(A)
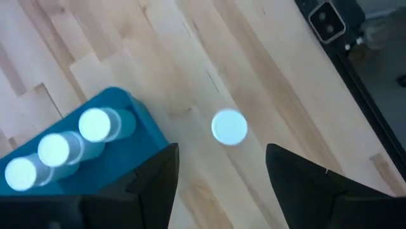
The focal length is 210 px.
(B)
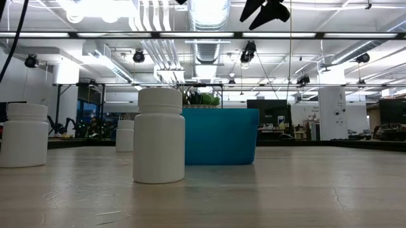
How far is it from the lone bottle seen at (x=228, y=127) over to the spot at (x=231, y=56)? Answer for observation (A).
Roughly 119 millimeters.
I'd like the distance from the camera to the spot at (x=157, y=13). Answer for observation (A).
Close to 291 millimeters.
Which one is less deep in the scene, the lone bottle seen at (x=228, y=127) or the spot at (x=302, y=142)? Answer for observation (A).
Should be the lone bottle seen at (x=228, y=127).
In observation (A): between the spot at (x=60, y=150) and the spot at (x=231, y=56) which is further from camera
The spot at (x=231, y=56) is the farther one.
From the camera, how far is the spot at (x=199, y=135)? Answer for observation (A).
The camera is 288 millimeters from the spot at (x=199, y=135).
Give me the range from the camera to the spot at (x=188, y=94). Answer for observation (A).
The camera is 289 millimeters from the spot at (x=188, y=94).
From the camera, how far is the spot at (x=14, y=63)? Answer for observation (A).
Roughly 297 millimeters from the viewpoint.
